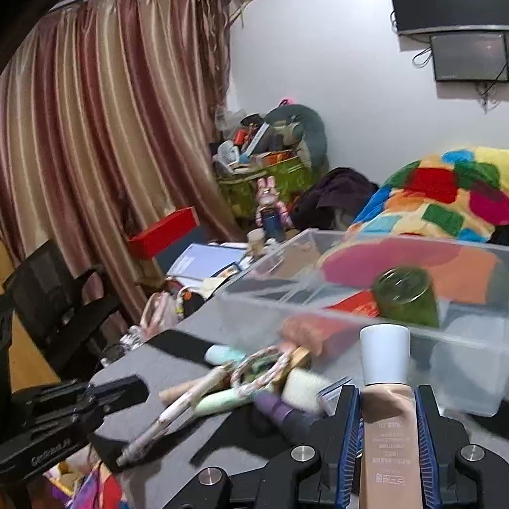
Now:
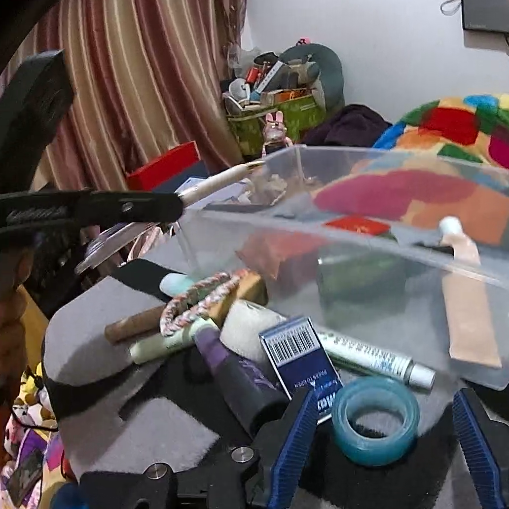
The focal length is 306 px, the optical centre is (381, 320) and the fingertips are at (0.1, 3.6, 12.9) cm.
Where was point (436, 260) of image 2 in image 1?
[433, 334]
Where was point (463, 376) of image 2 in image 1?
[464, 409]
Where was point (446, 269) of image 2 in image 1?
[441, 340]
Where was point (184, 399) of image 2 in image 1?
[254, 447]
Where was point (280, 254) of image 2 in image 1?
[320, 335]
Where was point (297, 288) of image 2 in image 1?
[335, 357]
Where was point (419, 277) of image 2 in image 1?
[427, 346]
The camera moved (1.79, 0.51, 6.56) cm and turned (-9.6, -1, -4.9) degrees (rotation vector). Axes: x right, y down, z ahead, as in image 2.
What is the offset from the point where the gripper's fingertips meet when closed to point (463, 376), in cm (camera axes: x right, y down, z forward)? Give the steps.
Match in image 1: (464, 409)
Lens distortion: too large to triangulate
Estimated depth ≈ 15.8 cm
Right of the camera ≈ 4.4 cm
Down from the camera ≈ 3.0 cm
From the fingertips = (right, down, depth) - fingertips = (4.4, 3.0, 15.8) - (0.1, 3.6, 12.9) = (4.3, -0.6, 2.9) cm
Would the fingertips close on that exact spot? no
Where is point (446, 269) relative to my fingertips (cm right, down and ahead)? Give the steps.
Match in image 1: (441, 340)
Lens distortion: too large to triangulate
Estimated depth ≈ 11.7 cm
Right of the camera = (x - centre x) × depth / focal length = (446 - 381) × 11.7 / 306 = 2.5 cm
Down from the camera = (y - centre y) × depth / focal length = (269 - 320) × 11.7 / 306 = -1.9 cm
From the fingertips = (right, down, depth) - fingertips = (2.5, -1.9, 11.7) - (0.1, 3.6, 12.9) = (2.4, -5.5, -1.2) cm
Would the fingertips close on that exact spot? no
